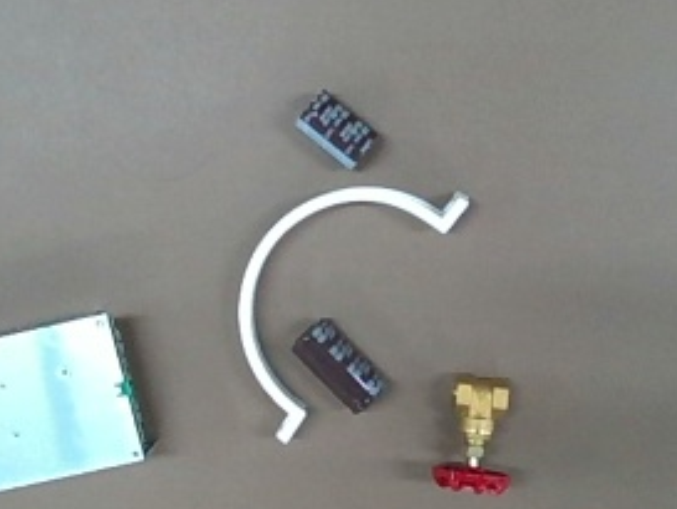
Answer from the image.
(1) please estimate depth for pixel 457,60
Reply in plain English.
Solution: The distance from the camera to pixel 457,60 is 62.7 centimeters.
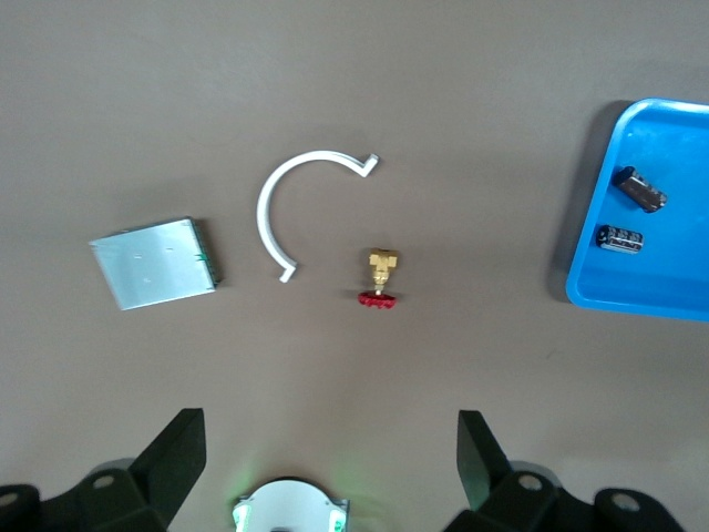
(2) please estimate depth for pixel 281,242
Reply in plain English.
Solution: The distance from the camera to pixel 281,242 is 57.2 centimeters.
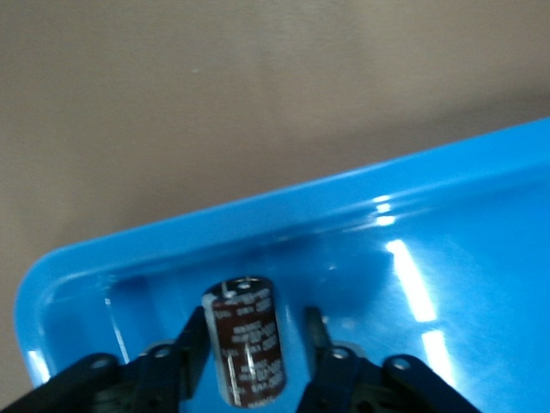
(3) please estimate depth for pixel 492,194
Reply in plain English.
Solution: The distance from the camera to pixel 492,194 is 13.5 centimeters.
